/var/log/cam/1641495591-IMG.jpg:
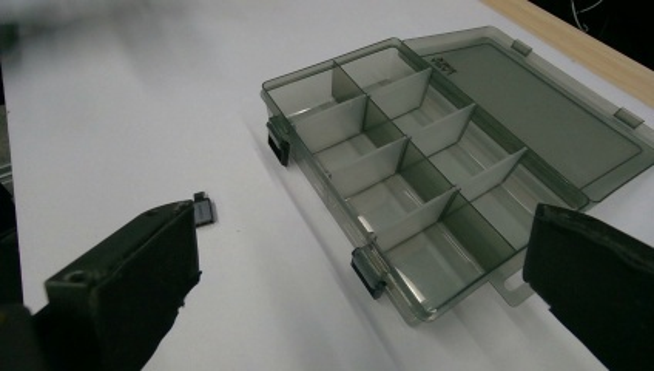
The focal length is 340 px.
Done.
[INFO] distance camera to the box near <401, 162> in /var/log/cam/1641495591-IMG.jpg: 0.246 m
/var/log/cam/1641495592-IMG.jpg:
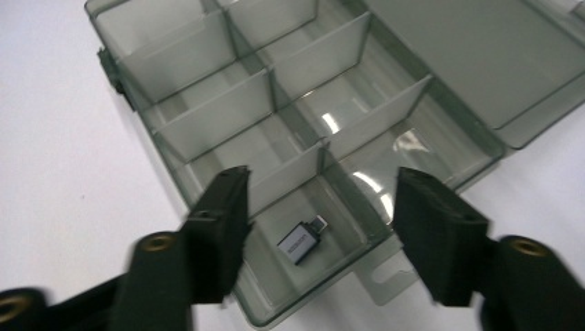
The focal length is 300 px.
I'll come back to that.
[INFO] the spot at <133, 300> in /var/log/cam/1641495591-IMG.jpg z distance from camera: 0.063 m
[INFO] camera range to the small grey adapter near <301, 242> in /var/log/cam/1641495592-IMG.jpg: 0.153 m
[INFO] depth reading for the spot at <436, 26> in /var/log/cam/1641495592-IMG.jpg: 0.201 m
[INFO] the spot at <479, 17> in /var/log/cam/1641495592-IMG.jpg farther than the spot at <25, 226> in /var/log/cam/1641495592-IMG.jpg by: 0.031 m
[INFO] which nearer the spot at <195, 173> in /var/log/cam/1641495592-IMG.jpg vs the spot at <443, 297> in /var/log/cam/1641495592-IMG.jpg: the spot at <443, 297> in /var/log/cam/1641495592-IMG.jpg
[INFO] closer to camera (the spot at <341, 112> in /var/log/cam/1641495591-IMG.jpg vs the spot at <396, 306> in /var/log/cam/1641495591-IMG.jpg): the spot at <396, 306> in /var/log/cam/1641495591-IMG.jpg
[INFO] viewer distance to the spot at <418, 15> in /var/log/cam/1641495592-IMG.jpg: 0.205 m
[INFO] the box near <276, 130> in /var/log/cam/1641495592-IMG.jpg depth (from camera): 0.181 m
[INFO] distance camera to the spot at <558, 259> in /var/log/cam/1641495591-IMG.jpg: 0.075 m
